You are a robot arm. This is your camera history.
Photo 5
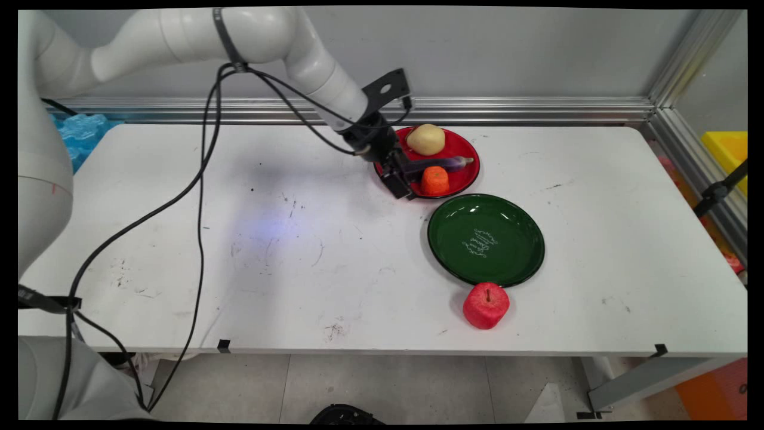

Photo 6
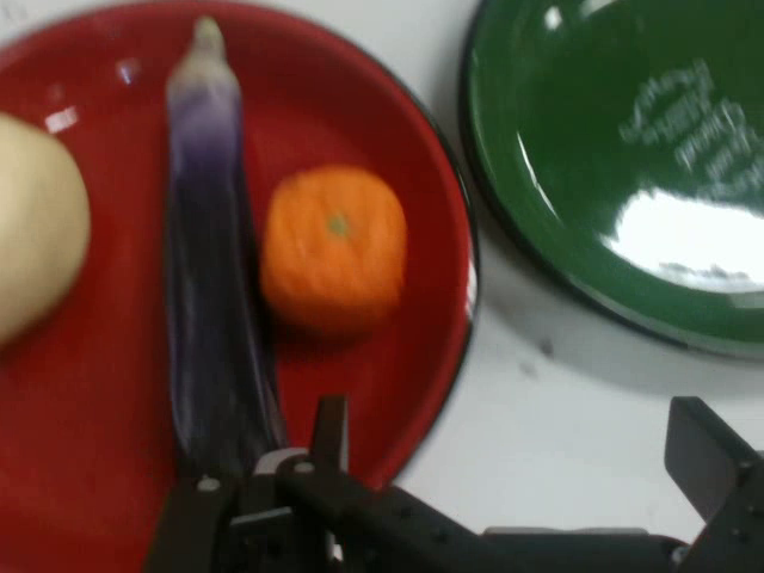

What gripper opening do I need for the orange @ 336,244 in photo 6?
52 mm
